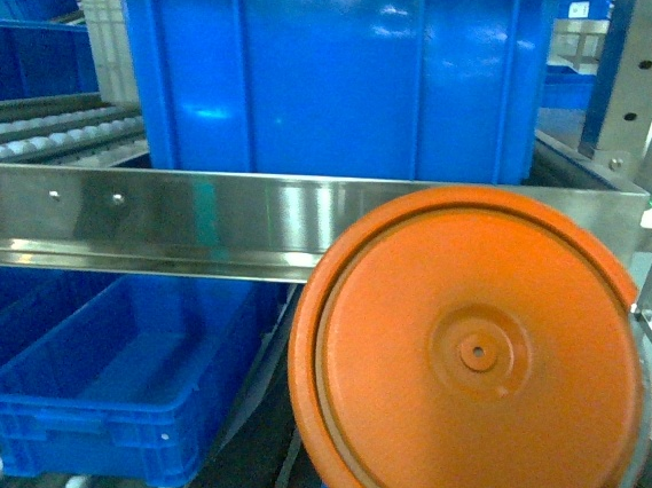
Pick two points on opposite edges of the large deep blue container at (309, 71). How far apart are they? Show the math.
True span ≈ 31.8 cm
Opposite edges: (134, 71), (544, 71)
Span in pixels = 544 - 134 = 410 px
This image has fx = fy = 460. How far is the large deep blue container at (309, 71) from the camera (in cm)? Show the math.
Depth = focal length × true span / span in pixels = 460 × 31.8 / 410 = 35.7 cm
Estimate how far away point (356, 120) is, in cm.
35.9
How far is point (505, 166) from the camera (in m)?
0.37
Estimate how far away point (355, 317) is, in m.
0.07
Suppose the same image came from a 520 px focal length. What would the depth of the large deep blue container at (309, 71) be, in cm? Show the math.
Depth = focal length × true span / span in pixels = 520 × 31.8 / 410 = 40.3 cm
